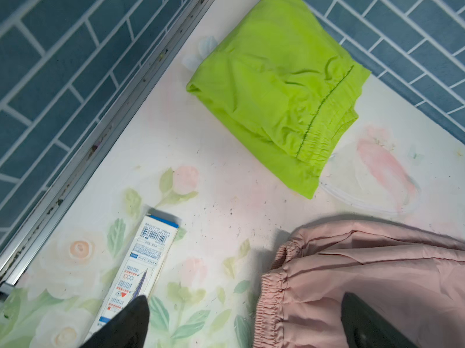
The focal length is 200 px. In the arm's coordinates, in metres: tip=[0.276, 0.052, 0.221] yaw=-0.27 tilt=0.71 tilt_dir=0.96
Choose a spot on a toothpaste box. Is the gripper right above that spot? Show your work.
Toothpaste box: at (141, 271)
Where the gripper would land: (202, 251)
Offset right in the picture: about -0.081 m
Offset up in the picture: about -0.019 m
Picture right, in the arm's axes = (cos(yaw), sin(yaw)) = (cos(-0.27), sin(-0.27)) = (0.964, -0.267)
Picture up, in the arm's axes = (-sin(yaw), cos(yaw)) = (0.267, 0.964)
Move = offset right * picture right + offset up * picture up = -0.081 * (0.964, -0.267) + (-0.019) * (0.267, 0.964) = (-0.083, 0.003) m
New position = tip + move = (0.276, 0.052) + (-0.083, 0.003) = (0.193, 0.055) m
Distance to move = sqrt((-0.083)^2 + 0.003^2) = 0.083 m
Lined up (within 0.02 m)? 0.083 >= 0.02, so no
